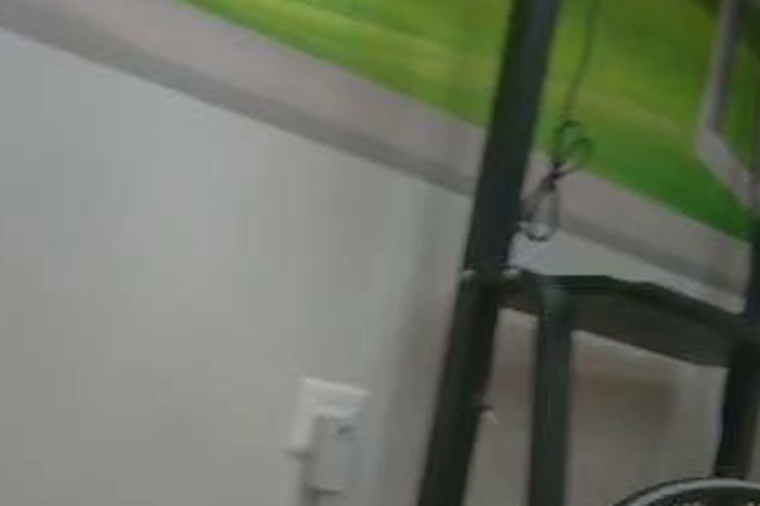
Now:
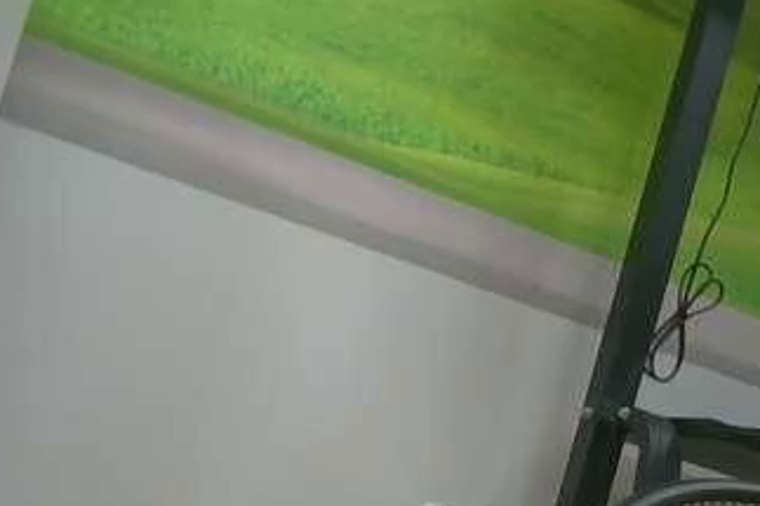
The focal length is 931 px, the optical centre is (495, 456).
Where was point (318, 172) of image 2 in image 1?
[158, 20]
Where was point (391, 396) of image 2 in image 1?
[259, 269]
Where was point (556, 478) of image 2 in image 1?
[424, 344]
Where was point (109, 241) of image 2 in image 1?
out of view
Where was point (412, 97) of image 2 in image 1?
out of view
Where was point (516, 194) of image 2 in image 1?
[367, 48]
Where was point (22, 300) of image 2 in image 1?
out of view
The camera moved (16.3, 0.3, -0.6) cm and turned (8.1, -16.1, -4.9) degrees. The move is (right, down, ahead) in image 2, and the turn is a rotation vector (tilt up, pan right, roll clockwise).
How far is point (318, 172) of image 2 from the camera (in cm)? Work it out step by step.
In image 1: (158, 20)
Lens distortion: small
With the camera's turn undone = (158, 20) rotated by (-8.1, 16.1, 4.9) degrees = (472, 176)
Disparity in x = 472 - 318 = 154 px
Pixels from centre = 472 - 495 = -23 px
Depth = (focal length × move right - pixels from centre × move ahead) / disparity = (931 × 16.3 - (-23) × (-0.6)) / 154 = (15175.3 - 13.8) / 154 = 15161.5 / 154 = 98.5 cm
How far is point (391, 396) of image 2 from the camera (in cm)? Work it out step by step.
In image 1: (259, 269)
Lens distortion: small
With the camera's turn undone = (259, 269) rotated by (-8.1, 16.1, 4.9) degrees = (538, 399)
Disparity in x = 538 - 391 = 147 px
Pixels from centre = 538 - 495 = 43 px
Depth = (focal length × move right - pixels from centre × move ahead) / disparity = (931 × 16.3 - 43 × (-0.6)) / 147 = (15175.3 - (-25.8)) / 147 = 15201.1 / 147 = 103.4 cm
